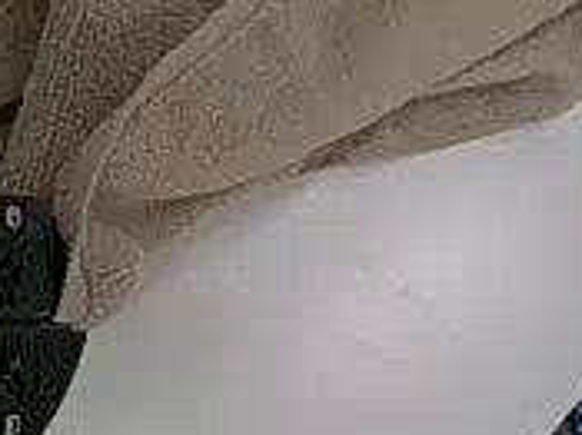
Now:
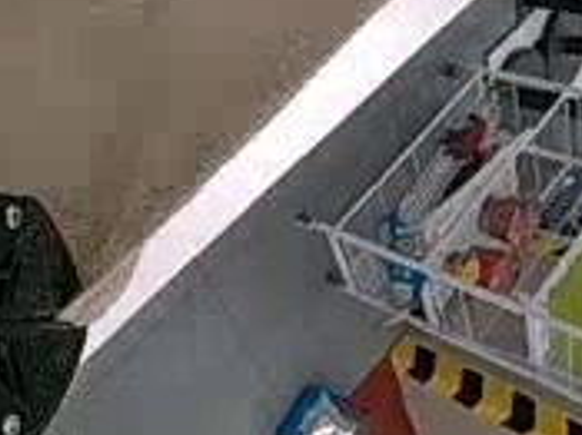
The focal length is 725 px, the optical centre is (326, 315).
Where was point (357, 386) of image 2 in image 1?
out of view
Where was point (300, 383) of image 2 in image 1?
out of view
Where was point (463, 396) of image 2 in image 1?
out of view
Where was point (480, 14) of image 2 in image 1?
out of view
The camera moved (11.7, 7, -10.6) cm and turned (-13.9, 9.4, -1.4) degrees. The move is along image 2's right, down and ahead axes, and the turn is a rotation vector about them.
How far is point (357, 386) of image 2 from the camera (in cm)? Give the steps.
Match in image 1: out of view, so can't triangulate
Estimated depth ≈ 239.0 cm
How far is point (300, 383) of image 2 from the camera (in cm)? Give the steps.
Match in image 1: out of view, so can't triangulate
Estimated depth ≈ 214.7 cm
